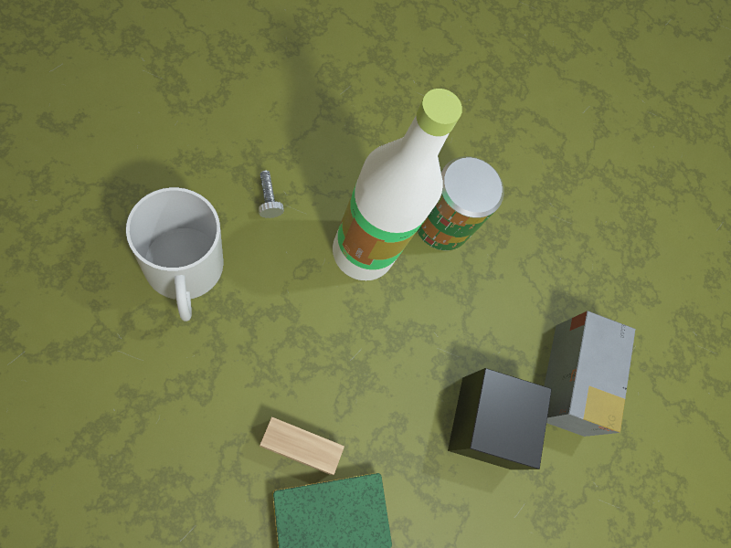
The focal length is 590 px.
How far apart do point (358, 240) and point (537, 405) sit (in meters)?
0.254

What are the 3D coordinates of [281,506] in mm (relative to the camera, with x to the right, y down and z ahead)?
(-82, 229, 580)

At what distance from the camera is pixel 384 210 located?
521 mm

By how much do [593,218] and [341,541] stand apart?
51.5 cm

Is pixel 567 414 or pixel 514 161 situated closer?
pixel 567 414

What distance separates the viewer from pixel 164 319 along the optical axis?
63.8 centimetres

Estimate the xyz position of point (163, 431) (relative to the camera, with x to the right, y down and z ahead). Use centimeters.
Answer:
(-20.7, 16.1, 60.2)

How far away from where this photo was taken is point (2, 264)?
623 mm

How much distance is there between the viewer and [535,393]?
619 mm

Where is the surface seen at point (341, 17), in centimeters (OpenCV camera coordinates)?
(-3.3, -35.3, 81.1)

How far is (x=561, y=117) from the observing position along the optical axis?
83.1 cm

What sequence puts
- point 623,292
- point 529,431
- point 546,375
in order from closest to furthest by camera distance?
point 529,431, point 546,375, point 623,292

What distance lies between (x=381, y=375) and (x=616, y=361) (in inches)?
10.19

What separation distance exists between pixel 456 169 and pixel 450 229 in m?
0.069

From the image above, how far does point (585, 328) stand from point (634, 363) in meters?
0.131

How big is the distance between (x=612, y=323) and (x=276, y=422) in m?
0.385

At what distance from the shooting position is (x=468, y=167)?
0.644 meters

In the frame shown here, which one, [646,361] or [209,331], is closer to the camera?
[209,331]

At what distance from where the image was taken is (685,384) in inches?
28.99

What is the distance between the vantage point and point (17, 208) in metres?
0.645

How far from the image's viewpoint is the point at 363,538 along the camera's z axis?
58.5 cm

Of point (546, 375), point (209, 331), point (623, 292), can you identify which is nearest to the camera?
point (209, 331)
